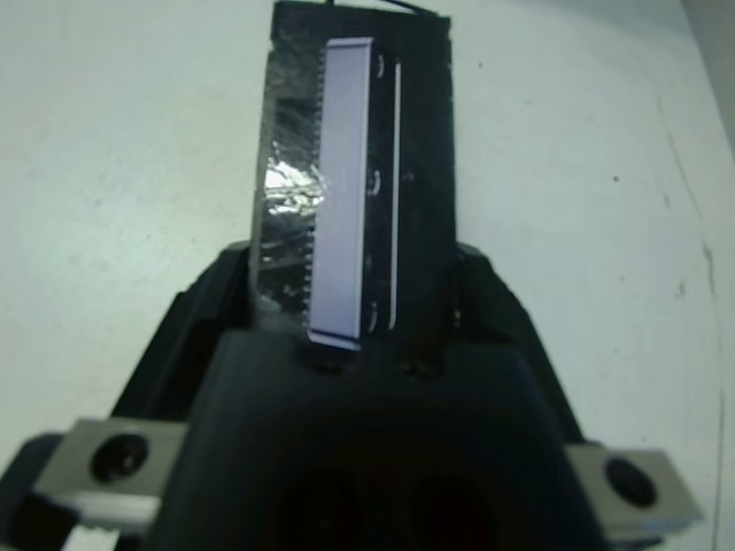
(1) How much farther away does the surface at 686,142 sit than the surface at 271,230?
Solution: ~0.103 m
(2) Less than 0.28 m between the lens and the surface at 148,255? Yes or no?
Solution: yes
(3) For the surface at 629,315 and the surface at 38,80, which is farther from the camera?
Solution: the surface at 629,315
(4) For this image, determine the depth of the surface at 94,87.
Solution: ~0.127 m
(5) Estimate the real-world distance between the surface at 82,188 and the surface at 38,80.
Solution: ~0.052 m
